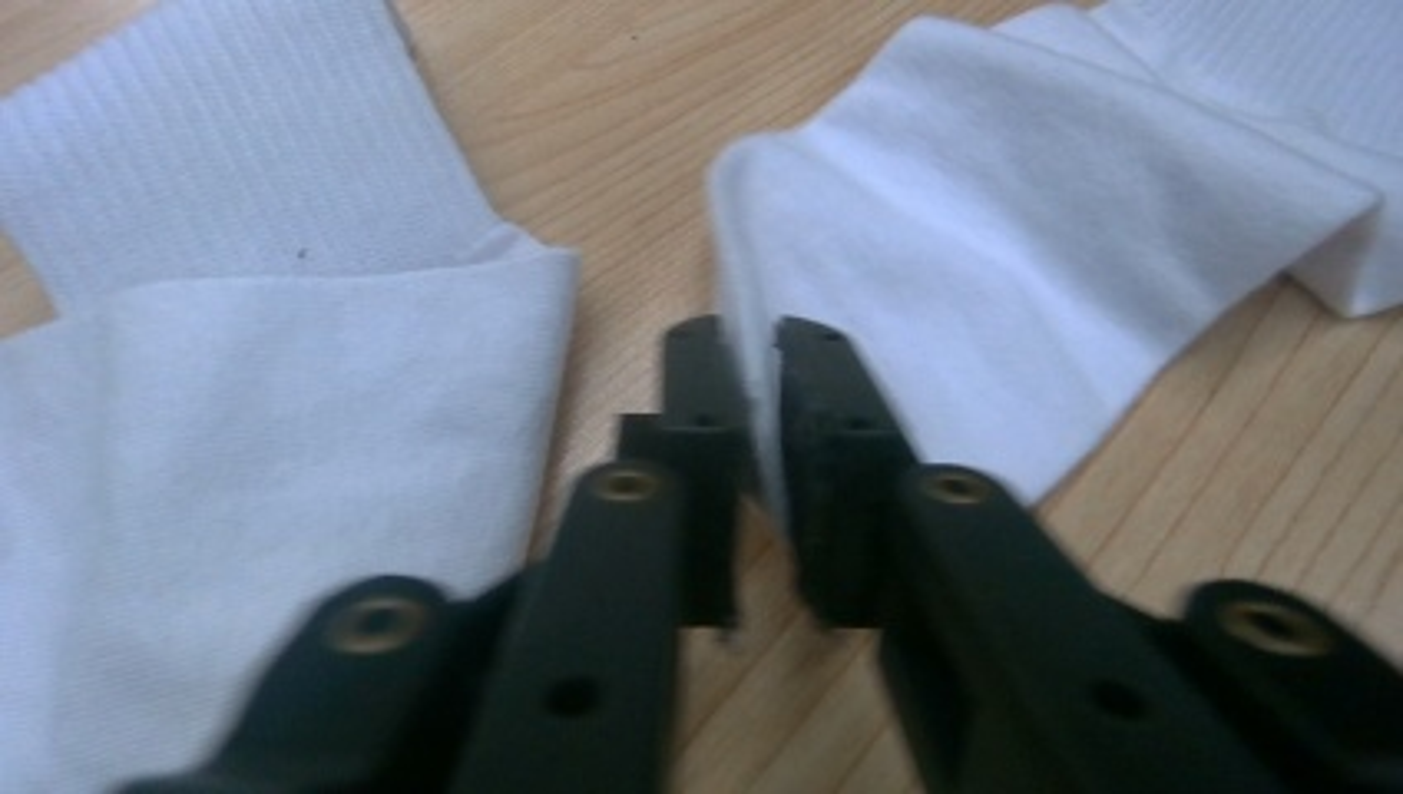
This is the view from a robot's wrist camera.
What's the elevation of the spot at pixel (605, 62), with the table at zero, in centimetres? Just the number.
0.0
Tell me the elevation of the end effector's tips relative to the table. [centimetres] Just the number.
1.5
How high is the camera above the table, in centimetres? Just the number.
11.9
